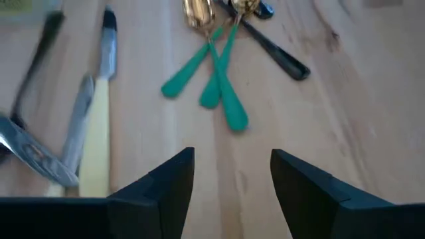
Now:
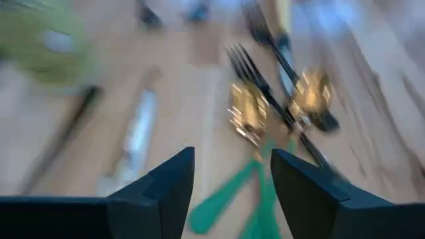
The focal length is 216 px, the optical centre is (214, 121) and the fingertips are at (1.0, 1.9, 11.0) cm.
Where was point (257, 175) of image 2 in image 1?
[210, 55]
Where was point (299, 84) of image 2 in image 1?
out of view
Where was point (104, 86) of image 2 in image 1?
[66, 9]
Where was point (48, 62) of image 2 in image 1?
out of view
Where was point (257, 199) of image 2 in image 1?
[212, 72]
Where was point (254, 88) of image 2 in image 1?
out of view
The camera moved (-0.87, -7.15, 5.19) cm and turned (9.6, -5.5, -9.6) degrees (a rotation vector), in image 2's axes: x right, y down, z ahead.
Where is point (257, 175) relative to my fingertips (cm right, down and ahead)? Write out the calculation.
Match in image 1: (210, 55)
Lens distortion: small
Corrected for the turn = (210, 55) rotated by (-9.6, 5.5, 9.6) degrees = (238, 95)
Parallax in y = 95 - 175 = -80 px
Pixels from centre = 95 - 121 = -26 px
Depth = (focal length · move down - pixels from centre · move ahead) / parallax = (216 · (-7.15) - (-26) · 5.19) / (-80) = (-1544.4 - (-134.94)) / (-80) = -1409.46 / (-80) = 17.6 cm
Right of the camera = (x - centre x) · depth / focal length = (257 - 214) · 17.6 / 216 = 3.5 cm
Down from the camera = (y - centre y) · depth / focal length = (175 - 121) · 17.6 / 216 = 4.4 cm
From the fingertips = (right, down, depth) - fingertips = (3.5, 4.4, 17.6) - (1.0, 1.9, 11.0) = (2.5, 2.5, 6.6) cm
Between the fingers? no
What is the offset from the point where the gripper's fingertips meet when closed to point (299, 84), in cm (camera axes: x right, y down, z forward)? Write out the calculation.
Match in image 1: out of view, so can't triangulate
Depth by eye ≈ 21.3 cm
Right of the camera = (x - centre x) · depth / focal length = (299 - 214) · 21.3 / 216 = 8.4 cm
Down from the camera = (y - centre y) · depth / focal length = (84 - 121) · 21.3 / 216 = -3.6 cm
From the fingertips = (right, down, depth) - fingertips = (8.4, -3.6, 21.3) - (1.0, 1.9, 11.0) = (7.4, -5.5, 10.3) cm
Between the fingers? no
